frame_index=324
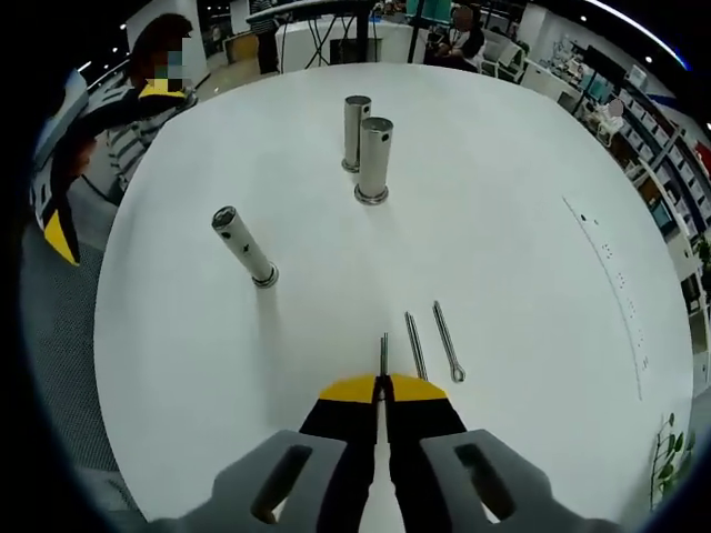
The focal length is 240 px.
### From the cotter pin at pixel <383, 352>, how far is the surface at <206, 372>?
115 millimetres

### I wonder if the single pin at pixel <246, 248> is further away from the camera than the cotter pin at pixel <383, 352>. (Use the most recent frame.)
No

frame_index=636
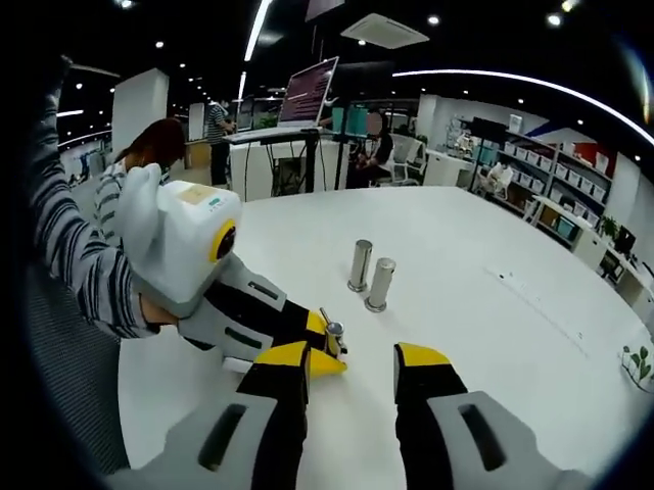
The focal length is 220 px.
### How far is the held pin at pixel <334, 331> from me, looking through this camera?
142 millimetres

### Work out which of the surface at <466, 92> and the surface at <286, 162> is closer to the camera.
The surface at <286, 162>

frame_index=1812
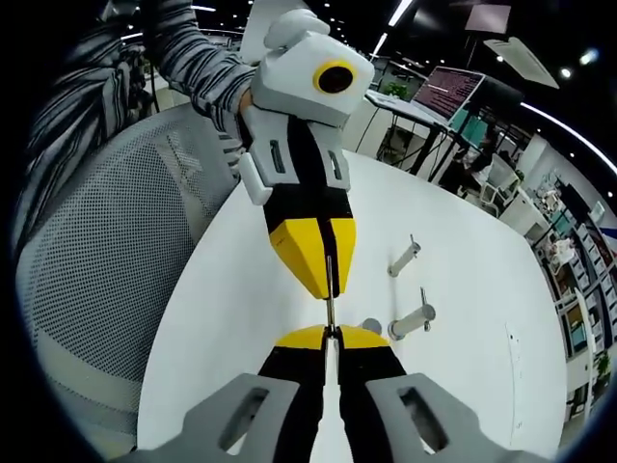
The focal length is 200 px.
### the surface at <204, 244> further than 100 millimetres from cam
Yes

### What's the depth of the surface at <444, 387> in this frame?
173 millimetres

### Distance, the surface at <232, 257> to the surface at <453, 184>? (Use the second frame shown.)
3526 millimetres

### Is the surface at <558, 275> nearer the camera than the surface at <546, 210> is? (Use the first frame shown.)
Yes

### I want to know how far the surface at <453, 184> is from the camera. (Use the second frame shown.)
2973 millimetres

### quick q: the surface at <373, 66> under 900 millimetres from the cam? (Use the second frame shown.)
No

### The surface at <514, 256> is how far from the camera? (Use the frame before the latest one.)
390 millimetres

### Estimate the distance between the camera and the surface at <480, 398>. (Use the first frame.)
118 millimetres

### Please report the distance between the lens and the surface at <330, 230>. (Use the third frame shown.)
122 millimetres

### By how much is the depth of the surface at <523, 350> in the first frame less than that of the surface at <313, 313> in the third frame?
82 millimetres

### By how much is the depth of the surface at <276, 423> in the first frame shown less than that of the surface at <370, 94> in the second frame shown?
1330 millimetres

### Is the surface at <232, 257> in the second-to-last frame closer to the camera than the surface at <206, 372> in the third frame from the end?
No

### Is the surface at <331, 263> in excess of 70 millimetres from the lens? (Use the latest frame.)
Yes

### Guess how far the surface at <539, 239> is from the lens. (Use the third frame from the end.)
174 millimetres

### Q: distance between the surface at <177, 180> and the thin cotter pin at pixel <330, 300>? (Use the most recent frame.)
243 millimetres

